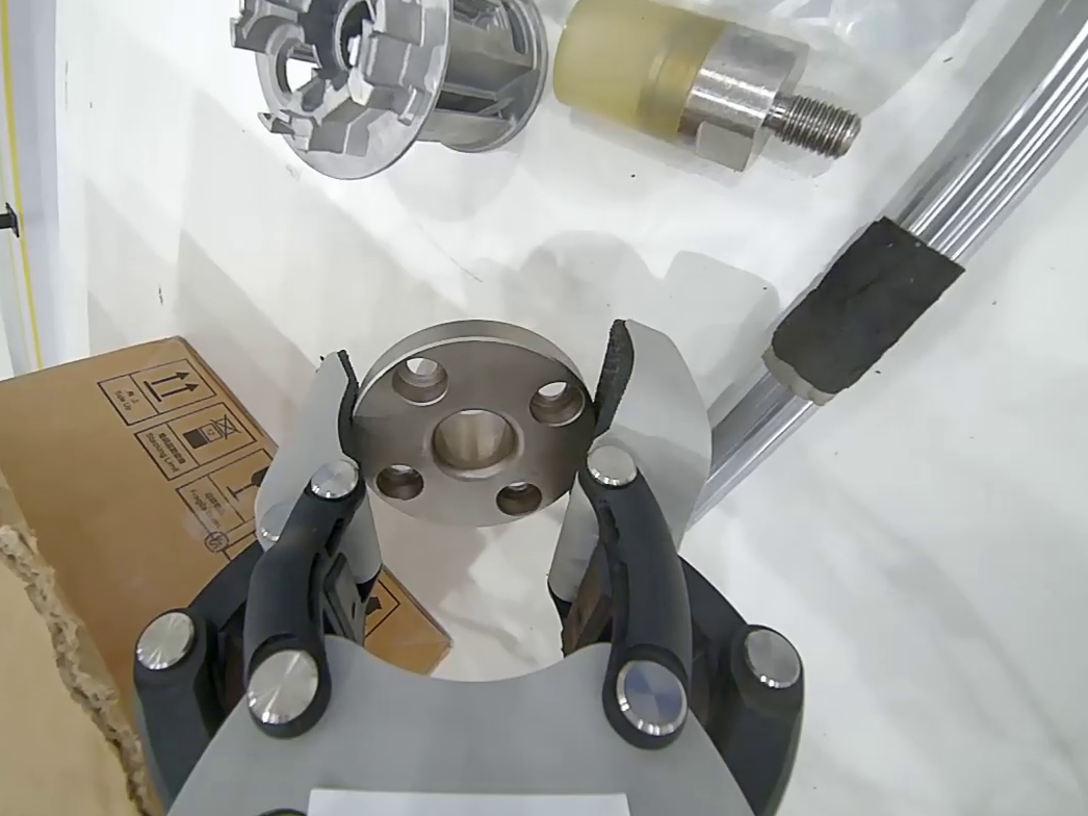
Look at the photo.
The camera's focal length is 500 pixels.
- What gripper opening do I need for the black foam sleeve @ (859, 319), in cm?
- Around 1.9 cm, I'd say.
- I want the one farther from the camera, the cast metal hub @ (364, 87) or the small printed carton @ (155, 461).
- The small printed carton is the more distant one.
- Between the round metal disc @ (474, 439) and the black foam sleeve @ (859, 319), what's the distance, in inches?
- Roughly 3.3 in in a straight line.
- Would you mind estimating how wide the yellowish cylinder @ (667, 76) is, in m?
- About 0.023 m across.
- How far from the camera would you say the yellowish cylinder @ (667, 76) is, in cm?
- Roughly 9.5 cm from the viewpoint.
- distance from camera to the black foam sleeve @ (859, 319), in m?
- Roughly 0.093 m from the viewpoint.
